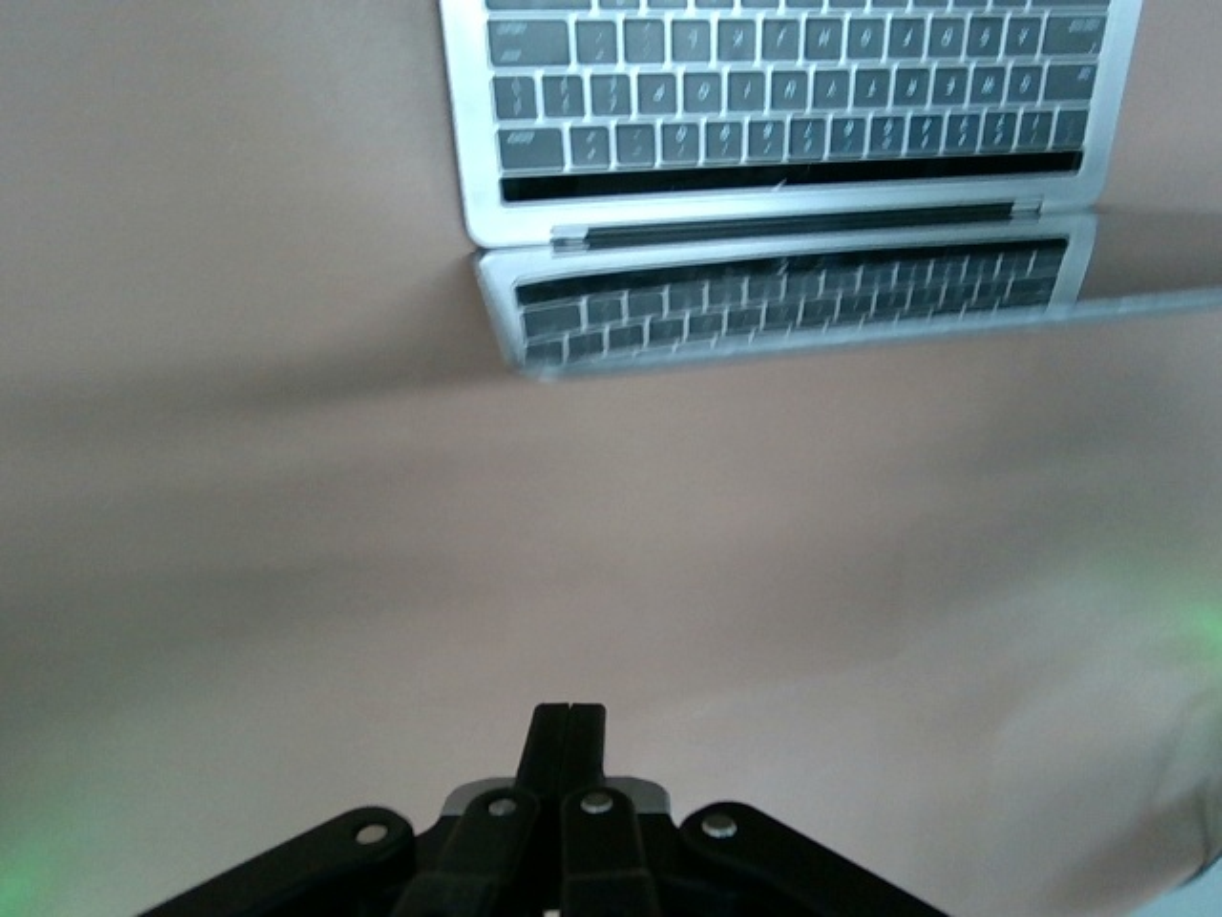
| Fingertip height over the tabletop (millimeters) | 193 |
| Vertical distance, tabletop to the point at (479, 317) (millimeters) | 0 |
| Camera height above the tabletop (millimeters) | 316 |
